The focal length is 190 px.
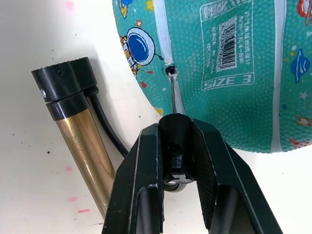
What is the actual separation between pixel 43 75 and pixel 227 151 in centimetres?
11.9

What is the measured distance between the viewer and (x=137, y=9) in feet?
0.335

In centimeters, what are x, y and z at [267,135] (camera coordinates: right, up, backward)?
(6.5, -1.2, -10.7)

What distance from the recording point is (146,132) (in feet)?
0.278

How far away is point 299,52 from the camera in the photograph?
8.8 centimetres

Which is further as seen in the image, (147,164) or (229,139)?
(229,139)

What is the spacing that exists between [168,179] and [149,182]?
2.5cm

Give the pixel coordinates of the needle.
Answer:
[173, 95]

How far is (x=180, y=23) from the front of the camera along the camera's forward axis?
0.103 m

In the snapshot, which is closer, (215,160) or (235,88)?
(215,160)

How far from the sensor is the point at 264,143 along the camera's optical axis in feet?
0.357

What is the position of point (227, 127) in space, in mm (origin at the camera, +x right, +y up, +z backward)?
(45, -7, -116)

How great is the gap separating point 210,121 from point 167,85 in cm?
3.5

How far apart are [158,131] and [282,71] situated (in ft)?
0.231

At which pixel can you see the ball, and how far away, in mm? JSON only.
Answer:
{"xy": [234, 63], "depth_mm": 109}

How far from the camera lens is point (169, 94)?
0.396 feet

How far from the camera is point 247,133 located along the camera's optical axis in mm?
113

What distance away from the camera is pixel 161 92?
0.400 ft

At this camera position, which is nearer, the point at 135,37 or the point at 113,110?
the point at 135,37
